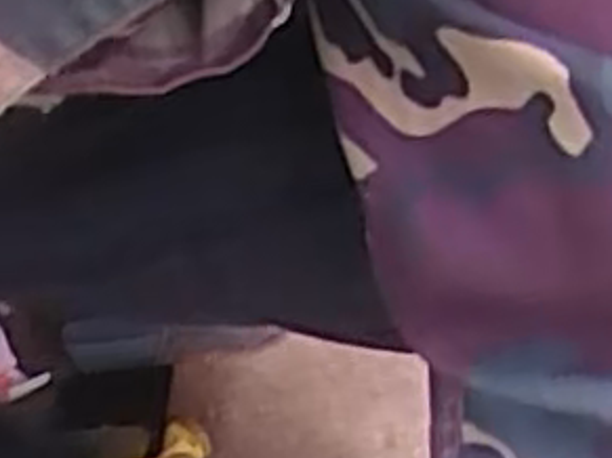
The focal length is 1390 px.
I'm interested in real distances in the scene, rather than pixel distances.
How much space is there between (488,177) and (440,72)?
26 mm

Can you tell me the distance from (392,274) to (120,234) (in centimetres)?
13.0

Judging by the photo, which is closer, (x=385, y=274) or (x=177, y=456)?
(x=385, y=274)

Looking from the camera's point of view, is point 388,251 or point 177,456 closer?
point 388,251

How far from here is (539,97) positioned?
30.0 centimetres

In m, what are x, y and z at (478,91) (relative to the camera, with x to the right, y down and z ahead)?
(0.037, -0.030, 0.311)

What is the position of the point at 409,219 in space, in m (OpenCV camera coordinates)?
(0.024, -0.002, 0.339)

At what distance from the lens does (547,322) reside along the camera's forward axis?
1.073 feet

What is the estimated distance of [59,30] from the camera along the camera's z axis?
9.70 inches

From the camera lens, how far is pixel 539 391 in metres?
0.337

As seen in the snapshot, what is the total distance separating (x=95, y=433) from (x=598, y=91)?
1.338ft

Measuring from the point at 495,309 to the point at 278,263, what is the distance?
11.5 centimetres

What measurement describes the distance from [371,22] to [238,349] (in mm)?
418

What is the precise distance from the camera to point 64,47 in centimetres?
24.8

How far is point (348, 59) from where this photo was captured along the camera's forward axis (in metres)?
0.348

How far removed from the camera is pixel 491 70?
12.01 inches

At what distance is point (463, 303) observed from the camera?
0.341 metres

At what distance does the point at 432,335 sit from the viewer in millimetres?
357

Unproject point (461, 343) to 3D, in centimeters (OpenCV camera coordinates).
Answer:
(3.9, 2.9, 35.1)

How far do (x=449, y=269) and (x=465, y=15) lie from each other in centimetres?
6.5
